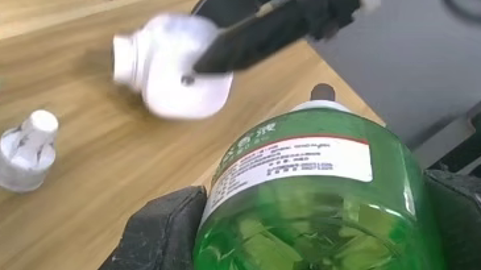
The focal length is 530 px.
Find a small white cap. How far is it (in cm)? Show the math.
Position in the image: (19, 163)
Opposite edges: (2, 134), (49, 165)
Apparent size = √((49 − 2)² + (165 − 134)²) = 56 px
Actual size ≈ 2.6 cm
Distance from the camera = focal length × actual size / apparent size = 530 × 2.6 / 56 = 24.6 cm
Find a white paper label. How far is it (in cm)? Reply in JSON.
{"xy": [338, 157], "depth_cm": 8.8}
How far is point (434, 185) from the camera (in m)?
0.093
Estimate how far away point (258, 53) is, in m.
0.291
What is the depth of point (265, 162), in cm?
9.0
